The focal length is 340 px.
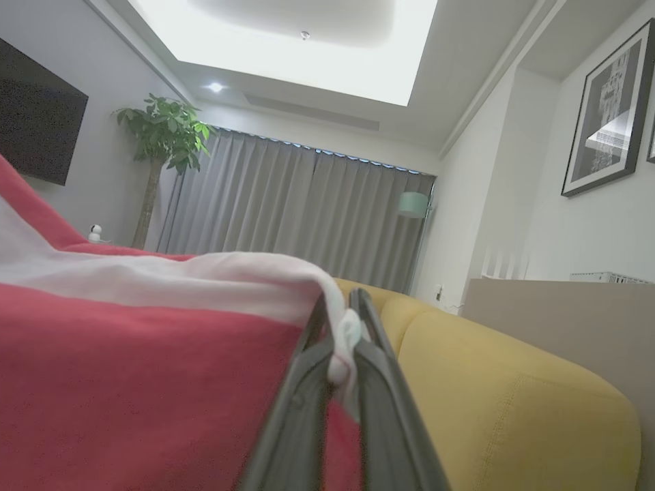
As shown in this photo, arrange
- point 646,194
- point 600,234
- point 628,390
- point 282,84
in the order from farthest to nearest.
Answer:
1. point 282,84
2. point 600,234
3. point 646,194
4. point 628,390

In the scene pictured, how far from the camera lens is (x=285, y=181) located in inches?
163.62

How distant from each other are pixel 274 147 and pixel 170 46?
141.0 centimetres

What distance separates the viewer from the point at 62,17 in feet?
8.274

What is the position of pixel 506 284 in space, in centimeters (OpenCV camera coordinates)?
(76.9, 16.8, 140.3)

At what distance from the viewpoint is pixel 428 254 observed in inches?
126.86

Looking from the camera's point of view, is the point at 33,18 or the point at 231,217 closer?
the point at 33,18

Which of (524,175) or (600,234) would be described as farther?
(524,175)

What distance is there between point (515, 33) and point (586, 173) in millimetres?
1229

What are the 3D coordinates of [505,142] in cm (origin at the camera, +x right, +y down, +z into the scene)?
(105.8, -61.3, 199.7)

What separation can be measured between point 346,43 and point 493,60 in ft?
3.713

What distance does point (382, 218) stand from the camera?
4062mm

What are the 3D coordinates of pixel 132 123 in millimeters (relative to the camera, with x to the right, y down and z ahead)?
(-1799, -1128, 3234)

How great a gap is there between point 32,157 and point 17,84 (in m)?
0.455

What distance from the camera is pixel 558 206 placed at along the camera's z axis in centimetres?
165.8

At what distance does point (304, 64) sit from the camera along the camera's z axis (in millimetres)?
3233

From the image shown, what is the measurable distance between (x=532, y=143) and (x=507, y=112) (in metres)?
0.236

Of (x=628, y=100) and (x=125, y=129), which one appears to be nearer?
(x=628, y=100)

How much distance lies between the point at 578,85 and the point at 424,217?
6.354 ft

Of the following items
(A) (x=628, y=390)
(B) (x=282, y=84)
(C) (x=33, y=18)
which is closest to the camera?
(A) (x=628, y=390)

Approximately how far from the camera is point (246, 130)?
4.248 metres

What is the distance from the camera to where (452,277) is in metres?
2.223

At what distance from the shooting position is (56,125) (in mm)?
2509
